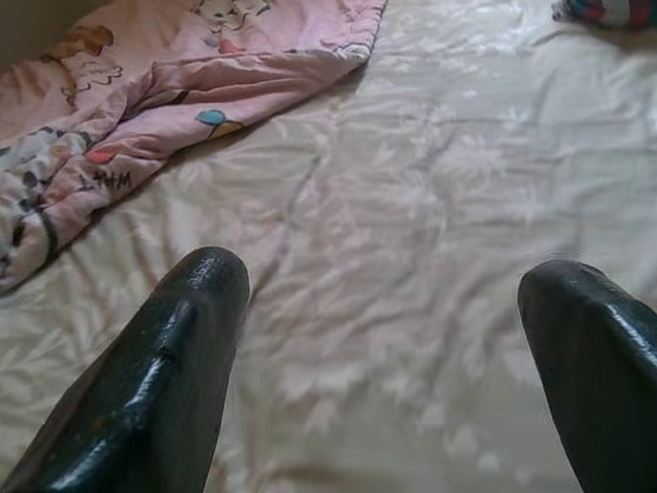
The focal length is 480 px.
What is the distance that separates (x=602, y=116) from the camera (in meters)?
0.622

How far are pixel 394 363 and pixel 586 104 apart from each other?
0.493 meters

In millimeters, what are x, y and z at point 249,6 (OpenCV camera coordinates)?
(-161, -491, 981)

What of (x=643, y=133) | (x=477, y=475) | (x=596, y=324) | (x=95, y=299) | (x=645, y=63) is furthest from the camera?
(x=645, y=63)

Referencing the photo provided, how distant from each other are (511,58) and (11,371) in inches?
31.10

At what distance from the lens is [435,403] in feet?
1.209

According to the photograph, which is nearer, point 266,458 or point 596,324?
point 596,324

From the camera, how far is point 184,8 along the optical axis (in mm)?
1013

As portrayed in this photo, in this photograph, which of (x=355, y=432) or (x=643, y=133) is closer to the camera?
(x=355, y=432)

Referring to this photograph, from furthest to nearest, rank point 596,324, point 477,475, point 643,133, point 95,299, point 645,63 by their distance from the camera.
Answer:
point 645,63
point 643,133
point 95,299
point 477,475
point 596,324

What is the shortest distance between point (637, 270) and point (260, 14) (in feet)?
2.710

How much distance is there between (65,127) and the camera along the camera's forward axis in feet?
2.058

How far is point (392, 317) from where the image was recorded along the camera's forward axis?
43.2 cm

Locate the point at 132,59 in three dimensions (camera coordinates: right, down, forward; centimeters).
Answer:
(-34.6, -33.0, 85.5)

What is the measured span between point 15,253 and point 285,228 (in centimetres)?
28.7

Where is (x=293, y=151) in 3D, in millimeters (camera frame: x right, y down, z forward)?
(-47, -126, 641)

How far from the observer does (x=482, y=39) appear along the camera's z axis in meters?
0.822

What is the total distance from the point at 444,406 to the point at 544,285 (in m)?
0.303

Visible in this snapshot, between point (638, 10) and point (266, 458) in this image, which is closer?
point (266, 458)

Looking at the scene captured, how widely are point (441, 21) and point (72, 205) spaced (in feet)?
2.353

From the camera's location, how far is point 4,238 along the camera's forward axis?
1.692 ft

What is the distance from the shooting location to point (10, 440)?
39.0cm

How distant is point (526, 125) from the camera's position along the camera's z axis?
24.63 inches
